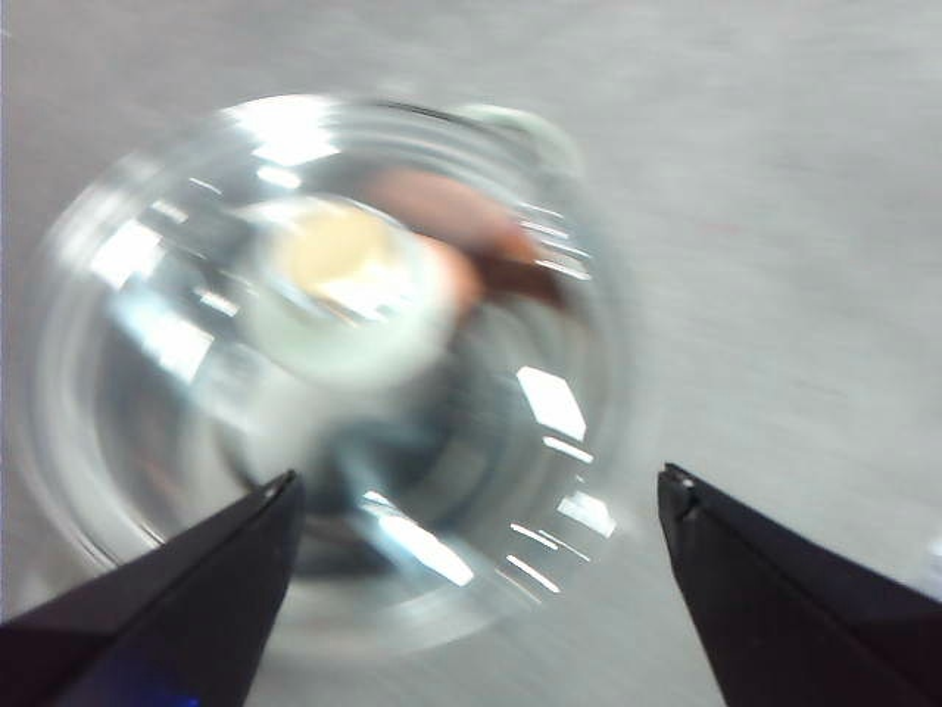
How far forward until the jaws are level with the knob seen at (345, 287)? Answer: 10.1cm
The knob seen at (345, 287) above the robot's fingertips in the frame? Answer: Yes
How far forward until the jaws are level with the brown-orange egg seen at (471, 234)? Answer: 23.0cm
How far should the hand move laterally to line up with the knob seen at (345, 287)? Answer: Left: 4.6cm
